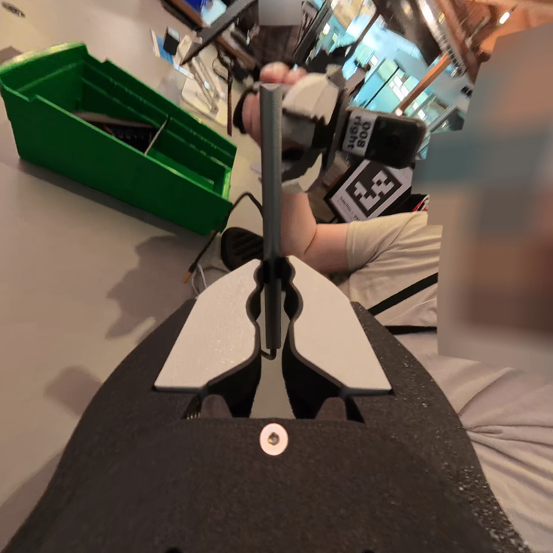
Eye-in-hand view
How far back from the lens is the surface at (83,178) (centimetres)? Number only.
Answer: 33.8
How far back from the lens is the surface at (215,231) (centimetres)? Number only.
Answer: 46.7
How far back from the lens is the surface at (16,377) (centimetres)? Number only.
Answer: 20.6
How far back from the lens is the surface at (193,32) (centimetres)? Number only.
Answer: 128.4
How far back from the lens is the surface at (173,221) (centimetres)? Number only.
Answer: 40.9
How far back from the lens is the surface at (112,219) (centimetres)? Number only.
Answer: 34.4
